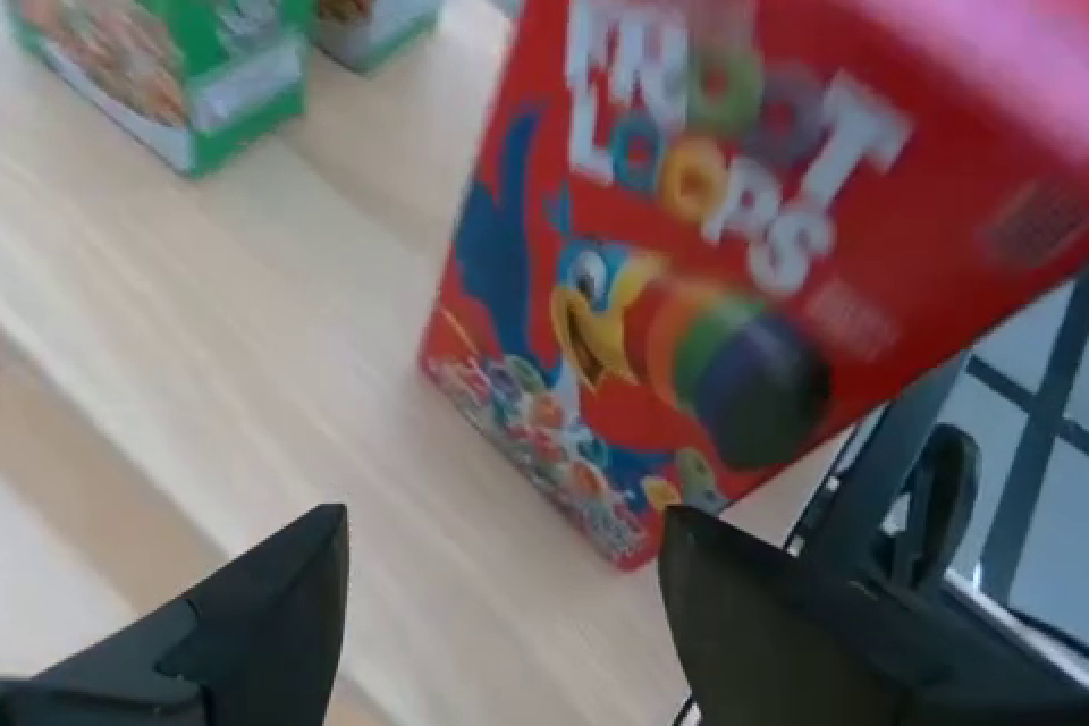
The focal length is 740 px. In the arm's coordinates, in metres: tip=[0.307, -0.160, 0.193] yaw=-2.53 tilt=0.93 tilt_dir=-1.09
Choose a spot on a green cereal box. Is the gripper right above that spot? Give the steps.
Green cereal box: pixel (184, 64)
Going straight down, the gripper lands at: (443, 632)
Error right in the picture: about -0.068 m
Error up in the picture: about 0.111 m
Picture right, in the arm's axes = (cos(yaw), sin(yaw)) = (cos(-2.53), sin(-2.53)) = (-0.819, -0.574)
Picture up, in the arm's axes = (-sin(yaw), cos(yaw)) = (0.574, -0.819)
Move = error right * picture right + error up * picture up = -0.068 * (-0.819, -0.574) + 0.111 * (0.574, -0.819) = (0.119, -0.052) m
Target = tip + move = (0.307, -0.160) + (0.119, -0.052) = (0.426, -0.212) m
Distance to move = sqrt(0.119^2 + (-0.052)^2) = 0.130 m
Lined up (within 0.02 m)? 0.130 >= 0.02, so no
